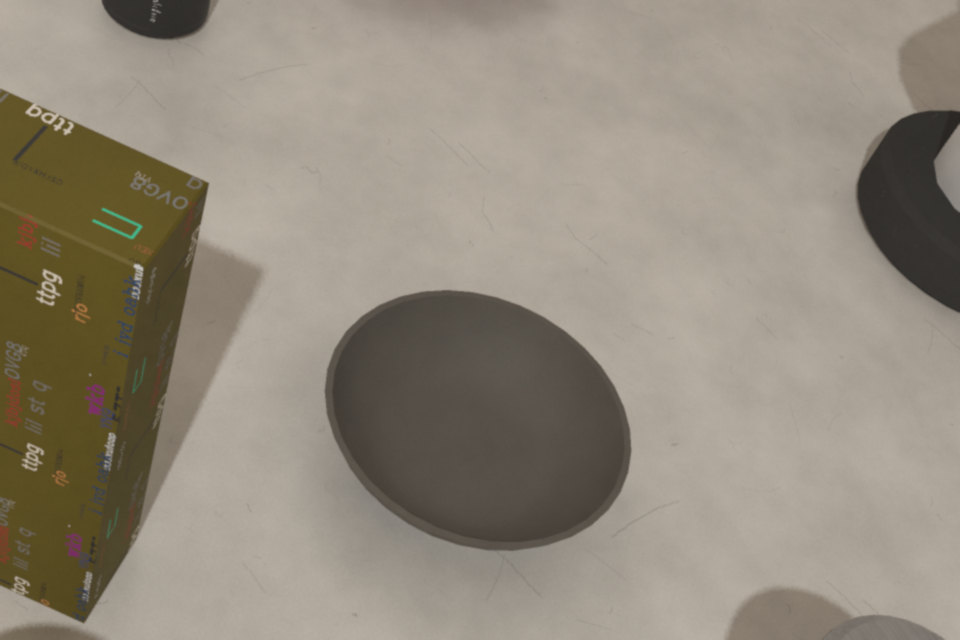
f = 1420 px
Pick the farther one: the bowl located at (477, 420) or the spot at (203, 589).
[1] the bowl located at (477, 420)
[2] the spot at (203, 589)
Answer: 1
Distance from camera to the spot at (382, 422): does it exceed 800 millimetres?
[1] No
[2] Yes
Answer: 1
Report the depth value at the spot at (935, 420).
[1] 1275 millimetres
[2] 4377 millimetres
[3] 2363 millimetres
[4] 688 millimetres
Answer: 4
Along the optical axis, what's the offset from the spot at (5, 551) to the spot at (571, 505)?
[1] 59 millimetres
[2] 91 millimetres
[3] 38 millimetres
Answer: 2
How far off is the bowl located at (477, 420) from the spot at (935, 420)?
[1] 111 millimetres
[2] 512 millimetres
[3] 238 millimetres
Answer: 3
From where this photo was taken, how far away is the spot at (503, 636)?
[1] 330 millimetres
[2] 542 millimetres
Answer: 2
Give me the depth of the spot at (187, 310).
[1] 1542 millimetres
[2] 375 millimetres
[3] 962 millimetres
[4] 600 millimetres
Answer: 4
